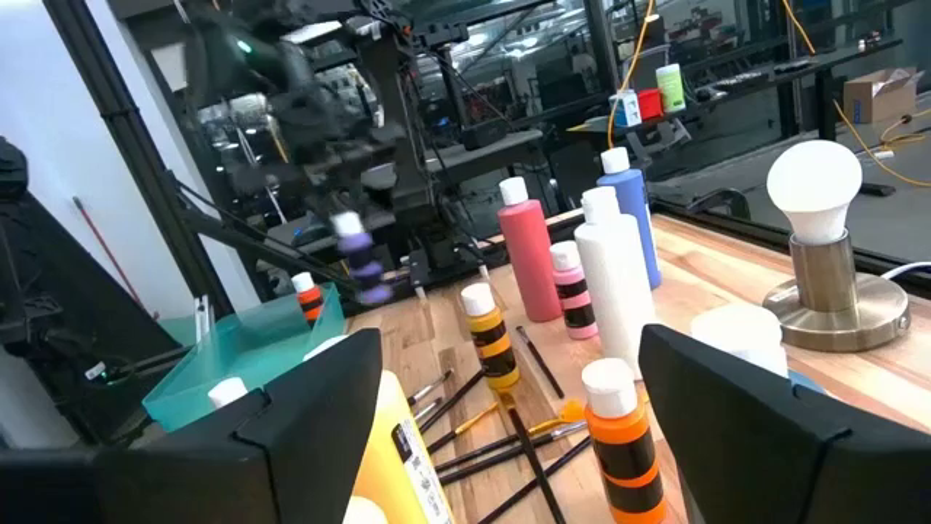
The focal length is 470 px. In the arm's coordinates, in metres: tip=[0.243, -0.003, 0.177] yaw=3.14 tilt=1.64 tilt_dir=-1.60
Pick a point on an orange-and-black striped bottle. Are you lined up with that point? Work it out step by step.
Orange-and-black striped bottle: pixel (616, 409)
Where the gripper would land if it went straight down: below the image
Offset right in the image ≈ 0.032 m
Offset up in the image ≈ 0.116 m
Image right, in the arm's axes = (cos(yaw), sin(yaw)) = (cos(3.14), sin(3.14)) = (-1.000, 0.002)
Image up, in the arm's axes = (-sin(yaw), cos(yaw)) = (-0.002, -1.000)
Move = offset right × image right + offset up × image up = 0.032 × (-1.000, 0.002) + 0.116 × (-0.002, -1.000) = (-0.032, -0.116) m
Target = tip + move = (0.243, -0.003) + (-0.032, -0.116) = (0.211, -0.119) m
Length of the move = √((-0.032)² + (-0.116)²) = 0.120 m
Lined up (within 0.02 m)? 0.120 ≥ 0.02, so no
